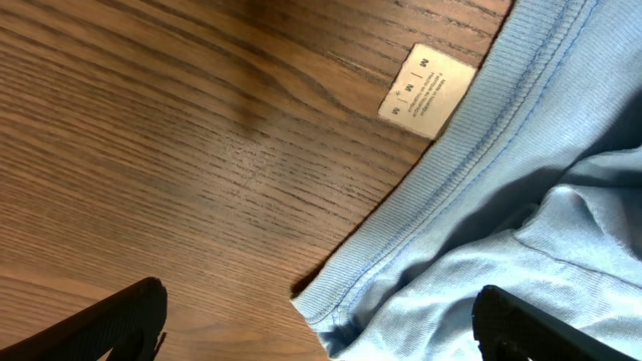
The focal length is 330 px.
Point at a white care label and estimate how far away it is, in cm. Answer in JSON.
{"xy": [433, 79], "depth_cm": 10.6}
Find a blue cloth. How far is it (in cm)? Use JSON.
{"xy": [512, 215], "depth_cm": 13.4}
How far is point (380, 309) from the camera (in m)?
0.17
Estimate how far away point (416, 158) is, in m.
0.12
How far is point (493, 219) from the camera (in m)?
0.14
